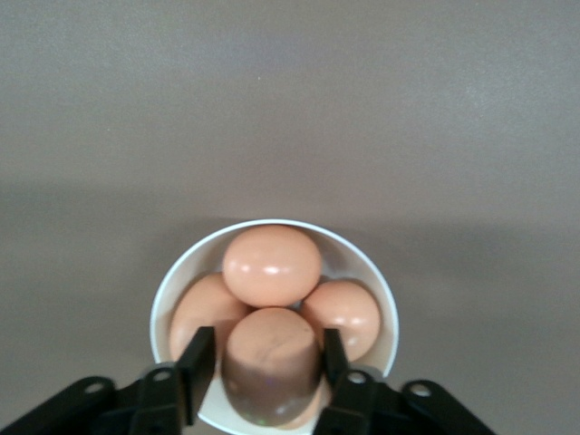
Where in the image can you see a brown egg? (271, 363)
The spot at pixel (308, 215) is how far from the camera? 19.8 cm
